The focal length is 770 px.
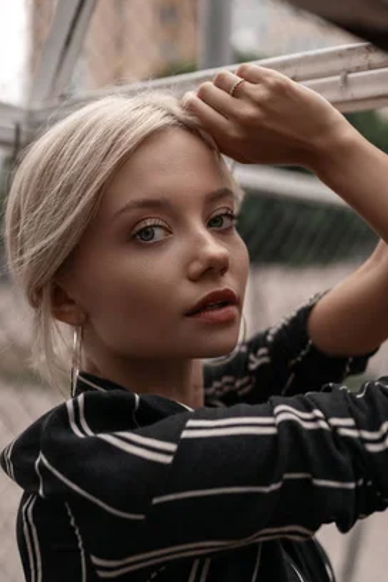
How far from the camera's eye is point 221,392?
1.16m

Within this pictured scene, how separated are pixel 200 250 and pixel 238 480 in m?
0.25

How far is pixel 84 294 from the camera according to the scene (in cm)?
88

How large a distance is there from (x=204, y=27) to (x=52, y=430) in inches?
47.1

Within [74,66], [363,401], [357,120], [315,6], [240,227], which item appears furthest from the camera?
[357,120]

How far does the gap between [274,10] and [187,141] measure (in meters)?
1.32

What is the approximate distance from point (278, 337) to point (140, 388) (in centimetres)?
28

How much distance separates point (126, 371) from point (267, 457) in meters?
0.27

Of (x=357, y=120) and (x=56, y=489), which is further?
(x=357, y=120)

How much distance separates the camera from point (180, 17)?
2064 mm

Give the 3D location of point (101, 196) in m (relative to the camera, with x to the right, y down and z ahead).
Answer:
(-0.10, -0.10, 0.84)

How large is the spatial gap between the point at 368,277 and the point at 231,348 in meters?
0.25

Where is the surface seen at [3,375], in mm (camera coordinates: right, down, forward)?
(-502, 225, 2052)

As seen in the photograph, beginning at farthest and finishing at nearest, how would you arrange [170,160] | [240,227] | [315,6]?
[240,227]
[170,160]
[315,6]

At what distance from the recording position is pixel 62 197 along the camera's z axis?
86cm

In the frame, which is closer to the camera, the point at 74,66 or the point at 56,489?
the point at 56,489

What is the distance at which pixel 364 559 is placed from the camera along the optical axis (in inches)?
116

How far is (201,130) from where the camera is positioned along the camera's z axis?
2.91ft

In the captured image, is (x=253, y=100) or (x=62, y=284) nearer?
(x=253, y=100)

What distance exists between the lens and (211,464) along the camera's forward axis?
67 cm

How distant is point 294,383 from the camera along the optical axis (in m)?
1.09

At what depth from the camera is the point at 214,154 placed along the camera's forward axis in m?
0.89

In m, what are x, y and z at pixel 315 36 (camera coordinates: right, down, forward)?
(0.35, -0.73, 2.23)
